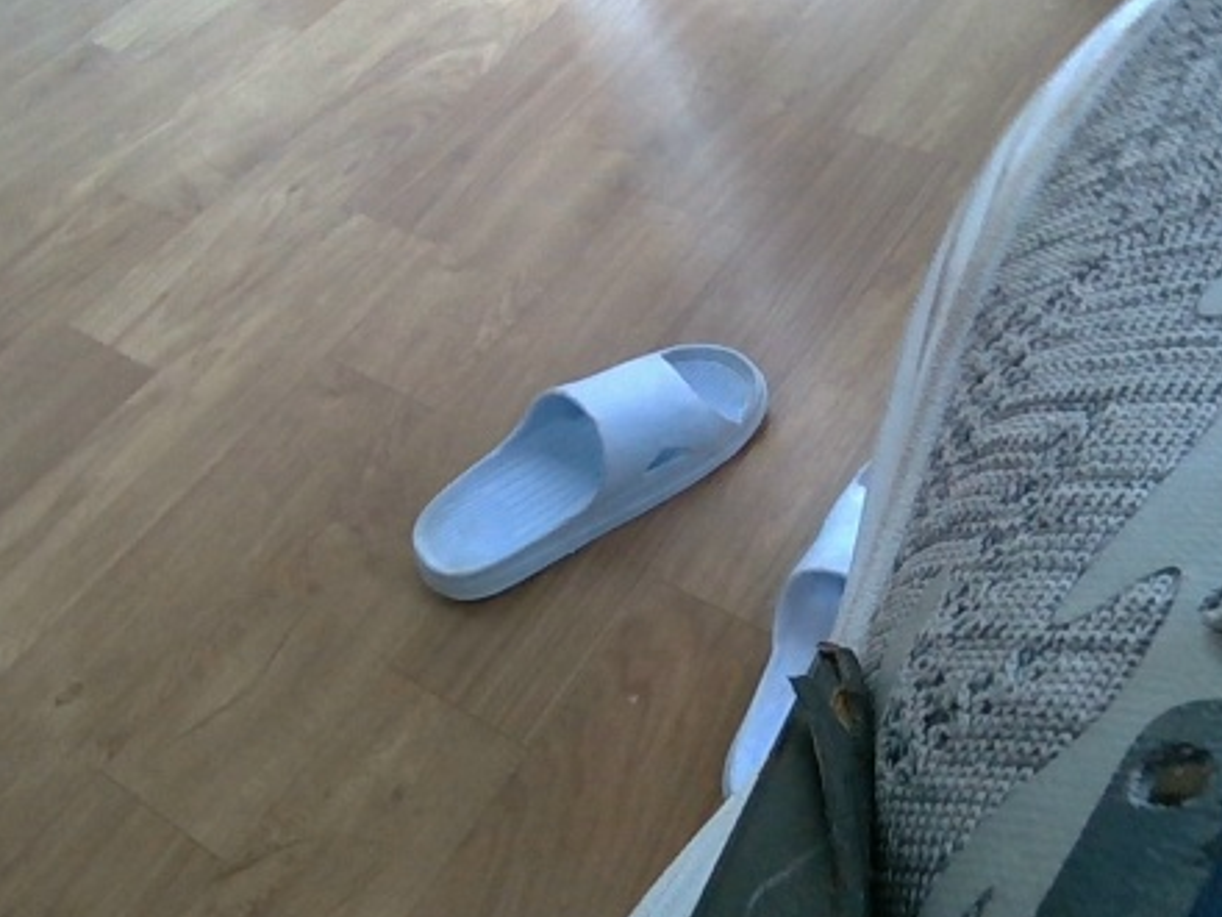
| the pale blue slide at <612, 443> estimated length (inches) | 9 |
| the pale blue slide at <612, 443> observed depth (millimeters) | 633 |
